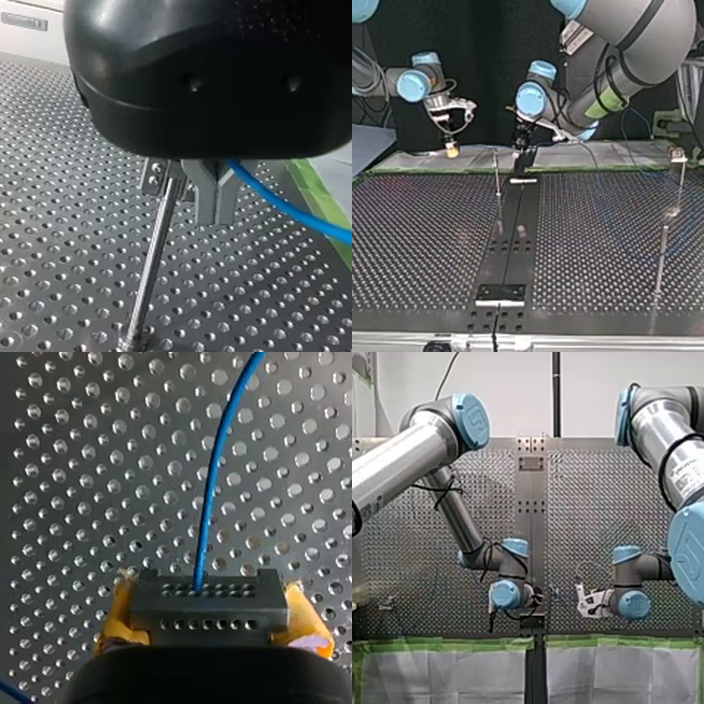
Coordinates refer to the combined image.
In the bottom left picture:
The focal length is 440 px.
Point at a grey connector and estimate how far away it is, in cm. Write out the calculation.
Pixel: (208, 625)
Edges: (126, 607), (286, 607)
Span in pixels = 286 - 126 = 160 px
Real span: about 4.3 cm
Depth = focal length * real span / span in pixels = 440 * 4.3 / 160 = 11.8 cm
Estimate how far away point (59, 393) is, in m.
0.291
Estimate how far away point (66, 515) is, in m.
0.314
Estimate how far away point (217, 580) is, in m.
0.128
